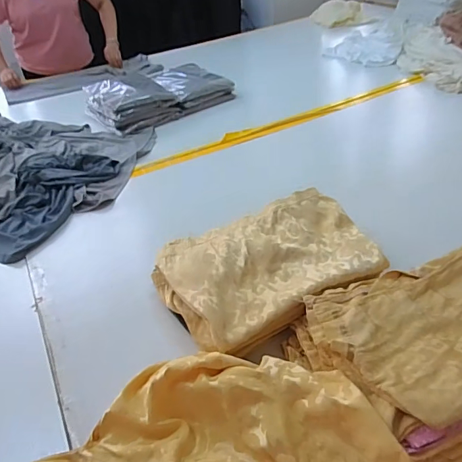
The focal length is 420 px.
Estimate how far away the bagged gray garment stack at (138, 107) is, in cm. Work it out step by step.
Edge pixels: (89, 113), (171, 92)
Real size ≈ 32.7 cm
Apparent size = √((171 - 89)² + (113 - 92)²) = 85 px
Distance from the camera = focal length × real size / apparent size = 420 × 32.7 / 85 = 161.6 cm
